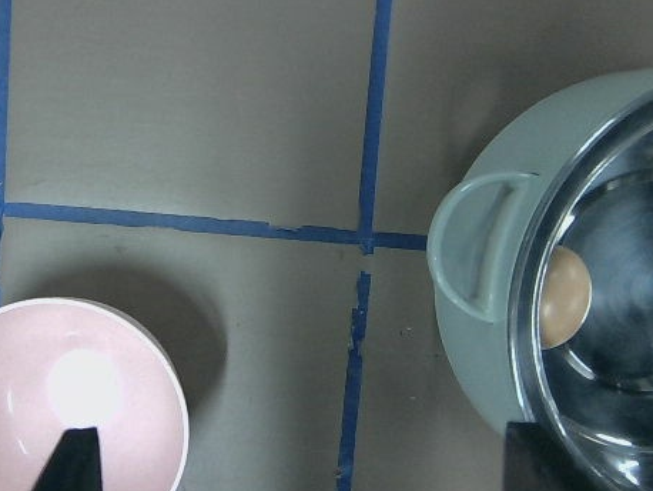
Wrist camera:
Query: I need the distance from the fingertips to the tan egg located at x=563, y=299. [inches]
Result: My estimate: 9.7in.
